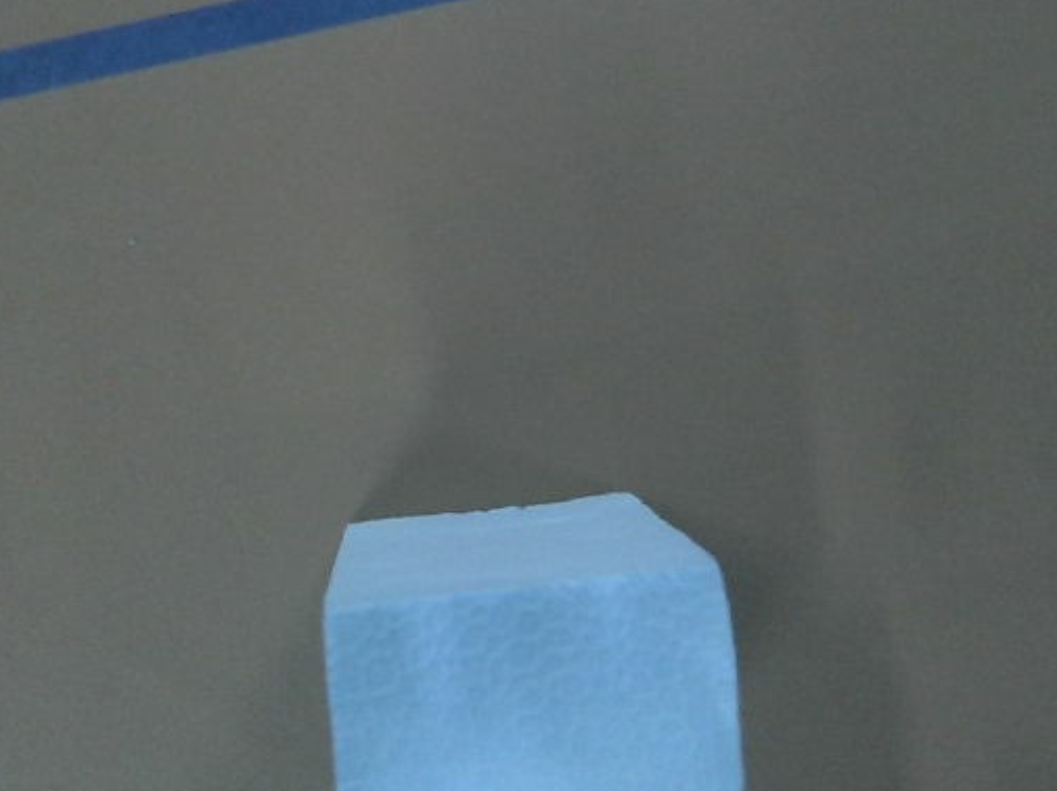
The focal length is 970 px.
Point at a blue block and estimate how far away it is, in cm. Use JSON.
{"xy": [530, 660], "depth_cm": 14.0}
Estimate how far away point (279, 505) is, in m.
0.200
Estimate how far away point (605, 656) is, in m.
0.141
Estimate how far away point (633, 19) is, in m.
0.210
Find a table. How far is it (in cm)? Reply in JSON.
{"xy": [448, 220], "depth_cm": 20.5}
